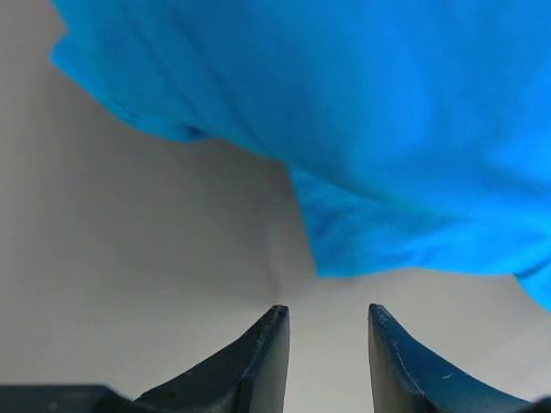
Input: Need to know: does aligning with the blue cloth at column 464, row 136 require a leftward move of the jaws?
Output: No.
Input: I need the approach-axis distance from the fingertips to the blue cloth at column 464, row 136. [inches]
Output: Approx. 0.6 in.
